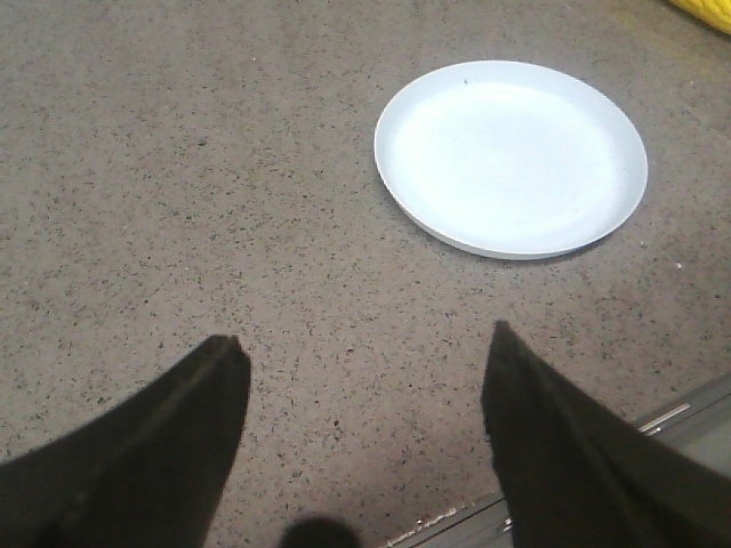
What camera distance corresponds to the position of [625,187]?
37.3 centimetres

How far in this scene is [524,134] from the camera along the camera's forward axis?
413 millimetres

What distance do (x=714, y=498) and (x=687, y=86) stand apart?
463 millimetres

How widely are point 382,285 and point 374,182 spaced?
84 mm

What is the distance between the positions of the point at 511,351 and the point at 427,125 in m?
0.332

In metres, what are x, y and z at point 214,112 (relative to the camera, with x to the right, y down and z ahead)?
(-0.117, -0.105, 0.433)

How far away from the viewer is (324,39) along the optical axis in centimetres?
48.6

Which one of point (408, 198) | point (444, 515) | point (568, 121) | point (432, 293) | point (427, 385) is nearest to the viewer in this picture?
point (444, 515)

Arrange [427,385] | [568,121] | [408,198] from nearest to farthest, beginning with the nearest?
[427,385]
[408,198]
[568,121]

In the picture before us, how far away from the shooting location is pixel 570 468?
81 mm

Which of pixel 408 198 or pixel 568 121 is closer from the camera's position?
pixel 408 198

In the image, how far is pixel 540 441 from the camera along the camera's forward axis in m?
0.091

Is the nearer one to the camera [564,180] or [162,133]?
[564,180]

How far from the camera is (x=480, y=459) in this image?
28.4cm

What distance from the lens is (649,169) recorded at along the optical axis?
39.5cm

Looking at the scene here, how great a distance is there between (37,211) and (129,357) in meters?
0.137

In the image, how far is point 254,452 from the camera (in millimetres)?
287

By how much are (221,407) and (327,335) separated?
223 mm

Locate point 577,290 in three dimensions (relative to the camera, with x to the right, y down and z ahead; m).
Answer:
(0.127, 0.025, 0.339)

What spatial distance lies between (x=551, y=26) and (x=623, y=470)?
0.493m

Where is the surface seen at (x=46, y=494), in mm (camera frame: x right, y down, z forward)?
(-36, 28, 64)

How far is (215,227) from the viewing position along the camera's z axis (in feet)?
1.213

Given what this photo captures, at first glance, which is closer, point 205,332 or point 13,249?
point 205,332
